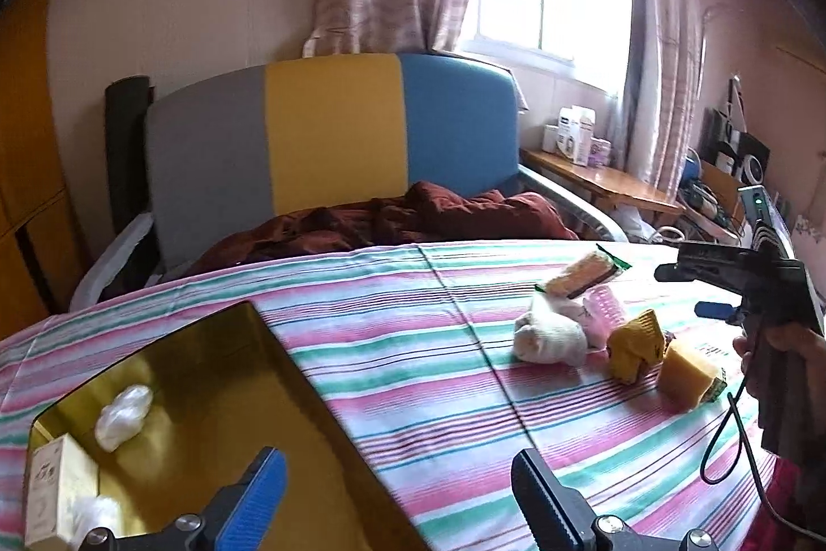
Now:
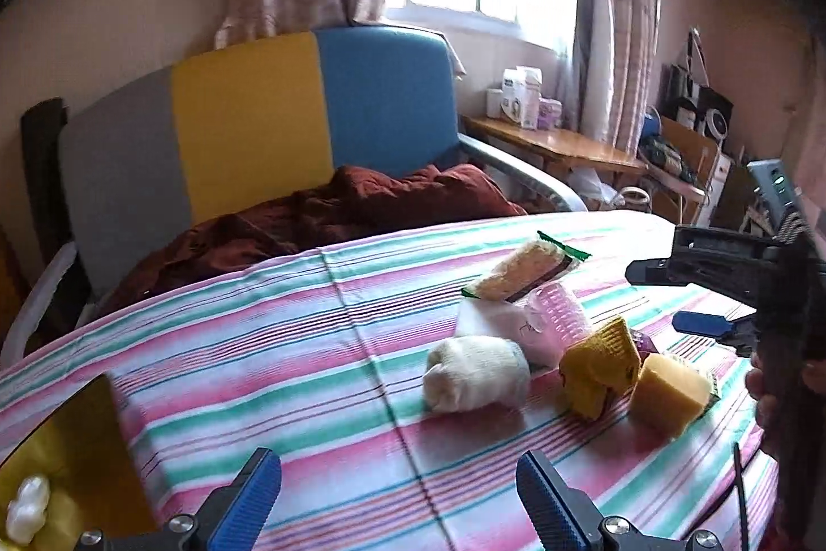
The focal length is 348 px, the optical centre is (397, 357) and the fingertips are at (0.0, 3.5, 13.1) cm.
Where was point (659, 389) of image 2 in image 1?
[680, 366]
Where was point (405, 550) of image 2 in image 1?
[504, 450]
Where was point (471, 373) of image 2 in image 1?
[550, 333]
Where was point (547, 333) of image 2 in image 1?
[598, 319]
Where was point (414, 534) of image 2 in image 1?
[510, 440]
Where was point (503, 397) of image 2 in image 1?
[568, 357]
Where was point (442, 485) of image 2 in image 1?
[528, 410]
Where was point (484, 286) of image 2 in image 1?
[553, 283]
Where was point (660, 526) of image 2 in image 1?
[679, 469]
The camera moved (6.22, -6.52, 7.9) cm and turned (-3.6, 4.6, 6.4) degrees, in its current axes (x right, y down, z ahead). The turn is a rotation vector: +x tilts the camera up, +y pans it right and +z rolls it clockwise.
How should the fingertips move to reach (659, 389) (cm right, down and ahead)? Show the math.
In image 1: (680, 366)
Lens distortion: too large to triangulate
Estimated depth ≈ 20.7 cm
Right of the camera ≈ 19.8 cm
Down from the camera ≈ 2.4 cm
From the fingertips = (right, down, depth) − fingertips = (19.8, 2.4, 20.7) − (0.0, 3.5, 13.1) = (19.8, -1.1, 7.6) cm
Would the fingertips close on that exact spot? no
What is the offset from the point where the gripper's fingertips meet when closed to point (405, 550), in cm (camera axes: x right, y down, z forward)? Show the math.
In image 1: (504, 450)
Lens distortion: too large to triangulate
Estimated depth ≈ 18.0 cm
Right of the camera ≈ 0.5 cm
Down from the camera ≈ 11.2 cm
From the fingertips = (right, down, depth) − fingertips = (0.5, 11.2, 18.0) − (0.0, 3.5, 13.1) = (0.5, 7.7, 4.9) cm
Would the fingertips close on that exact spot? no
